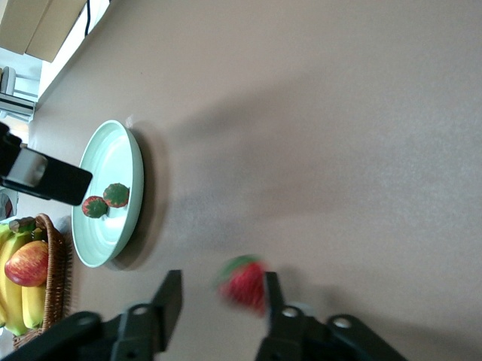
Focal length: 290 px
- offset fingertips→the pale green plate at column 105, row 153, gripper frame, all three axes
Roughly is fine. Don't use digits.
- left one hundred ninety-four millimetres, up seventy millimetres and forward two hundred eighty-eight millimetres
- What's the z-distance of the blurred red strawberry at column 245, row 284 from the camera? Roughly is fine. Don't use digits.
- one hundred seventy-two millimetres
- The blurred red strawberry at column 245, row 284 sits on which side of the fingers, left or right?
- right
